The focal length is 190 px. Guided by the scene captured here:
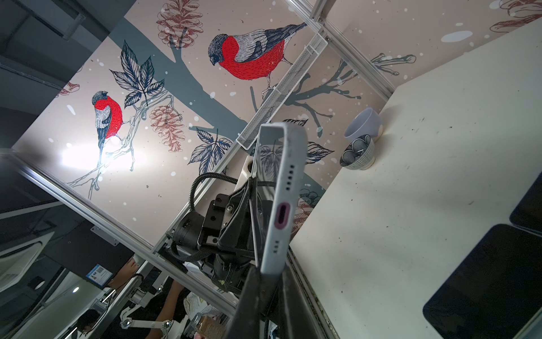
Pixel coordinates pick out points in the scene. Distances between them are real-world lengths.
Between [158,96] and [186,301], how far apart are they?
0.798 m

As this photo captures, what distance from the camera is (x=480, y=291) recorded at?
0.216 metres

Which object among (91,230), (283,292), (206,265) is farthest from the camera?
(91,230)

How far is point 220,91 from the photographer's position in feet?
2.361

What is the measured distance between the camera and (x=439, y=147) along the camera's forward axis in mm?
394

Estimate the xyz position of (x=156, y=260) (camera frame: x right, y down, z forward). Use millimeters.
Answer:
(-394, 305, 661)

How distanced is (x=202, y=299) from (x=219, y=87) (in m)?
0.783

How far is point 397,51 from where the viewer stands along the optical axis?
64.8 centimetres

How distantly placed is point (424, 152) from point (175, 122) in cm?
75.3

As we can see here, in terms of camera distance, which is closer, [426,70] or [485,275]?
[485,275]

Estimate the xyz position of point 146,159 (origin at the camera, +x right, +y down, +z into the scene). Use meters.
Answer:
(-0.448, -0.023, 0.687)

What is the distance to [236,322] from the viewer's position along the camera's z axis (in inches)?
2.44

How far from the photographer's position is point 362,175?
56.4cm

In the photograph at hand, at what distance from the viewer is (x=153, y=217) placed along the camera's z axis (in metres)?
0.693

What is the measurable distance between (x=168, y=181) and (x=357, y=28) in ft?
2.808

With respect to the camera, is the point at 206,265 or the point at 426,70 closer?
the point at 206,265

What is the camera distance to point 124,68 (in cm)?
67.2
